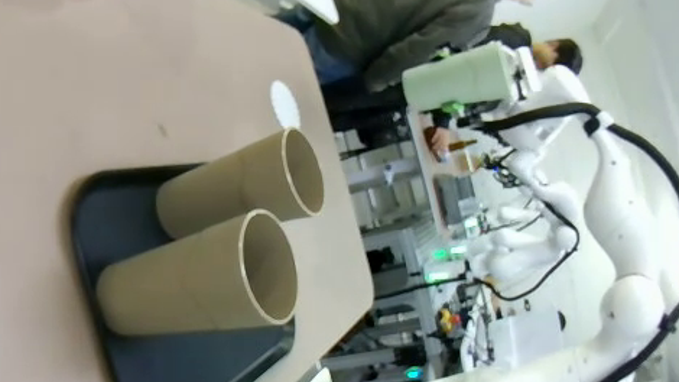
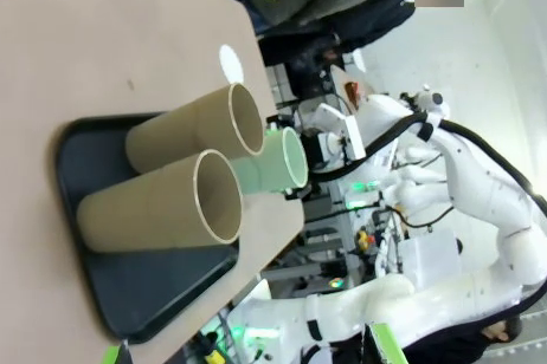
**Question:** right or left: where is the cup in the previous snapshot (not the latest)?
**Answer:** left

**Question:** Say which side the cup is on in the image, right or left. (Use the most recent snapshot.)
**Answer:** left

